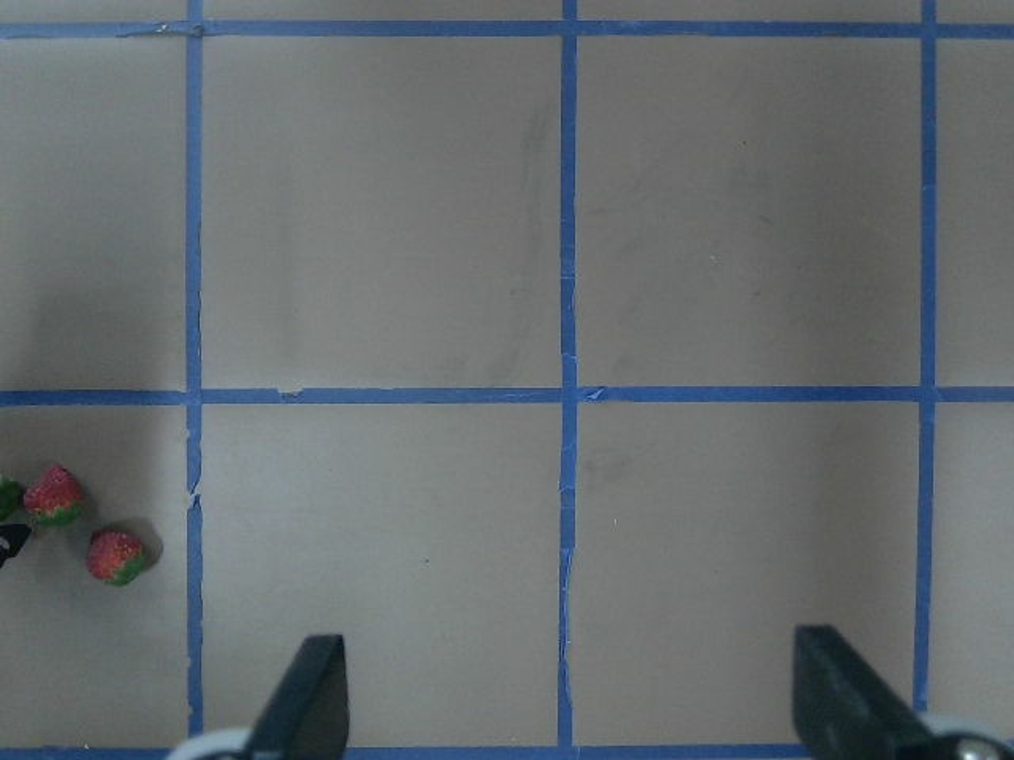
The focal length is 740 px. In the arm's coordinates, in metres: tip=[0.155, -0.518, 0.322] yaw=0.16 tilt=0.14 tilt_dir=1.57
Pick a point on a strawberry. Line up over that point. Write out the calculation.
Strawberry: pixel (54, 502)
Spot straight below the gripper: (523, 489)
Gap right in the picture ≈ -0.288 m
Gap up in the picture ≈ 0.003 m
Picture right, in the arm's axes = (cos(yaw), sin(yaw)) = (cos(0.16), sin(0.16)) = (0.987, 0.159)
Picture up, in the arm's axes = (-sin(yaw), cos(yaw)) = (-0.159, 0.987)
Move = gap right × picture right + gap up × picture up = -0.288 × (0.987, 0.159) + 0.003 × (-0.159, 0.987) = (-0.285, -0.043) m
Target = tip + move = (0.155, -0.518) + (-0.285, -0.043) = (-0.130, -0.561) m
Distance to move = √((-0.285)² + (-0.043)²) = 0.288 m
Lined up before moving (within 0.02 m)? 0.288 ≥ 0.02, so no
